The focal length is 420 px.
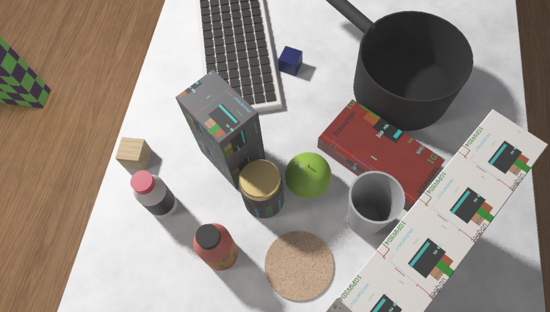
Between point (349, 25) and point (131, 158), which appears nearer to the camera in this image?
point (131, 158)

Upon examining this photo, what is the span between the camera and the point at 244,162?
0.612 meters

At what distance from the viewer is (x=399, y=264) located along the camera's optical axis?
34.2 centimetres

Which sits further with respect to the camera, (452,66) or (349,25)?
(349,25)

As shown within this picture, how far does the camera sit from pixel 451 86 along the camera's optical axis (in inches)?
28.10

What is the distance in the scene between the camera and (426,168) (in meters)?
0.629

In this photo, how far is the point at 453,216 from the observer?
356 millimetres

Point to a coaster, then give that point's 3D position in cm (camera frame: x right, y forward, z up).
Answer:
(298, 266), at (3.4, 61.0, -15.8)

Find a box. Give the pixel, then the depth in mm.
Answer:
[379,149], 645 mm

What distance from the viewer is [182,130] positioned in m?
0.716

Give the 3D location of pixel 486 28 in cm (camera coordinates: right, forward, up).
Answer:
(38.7, 77.5, 23.2)

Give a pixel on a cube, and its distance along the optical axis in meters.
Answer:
(290, 60), 0.726 meters

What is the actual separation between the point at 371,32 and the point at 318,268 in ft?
1.245

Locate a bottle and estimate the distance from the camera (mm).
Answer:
(153, 194), 581 mm

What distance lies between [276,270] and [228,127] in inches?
8.86

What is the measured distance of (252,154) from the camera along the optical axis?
0.612m

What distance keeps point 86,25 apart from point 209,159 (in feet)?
4.766

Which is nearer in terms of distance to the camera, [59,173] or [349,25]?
[349,25]

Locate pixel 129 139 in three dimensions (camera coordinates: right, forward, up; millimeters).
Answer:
(-231, 670, 26)

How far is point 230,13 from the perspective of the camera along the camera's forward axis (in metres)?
0.799

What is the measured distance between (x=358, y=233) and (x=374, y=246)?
30 mm
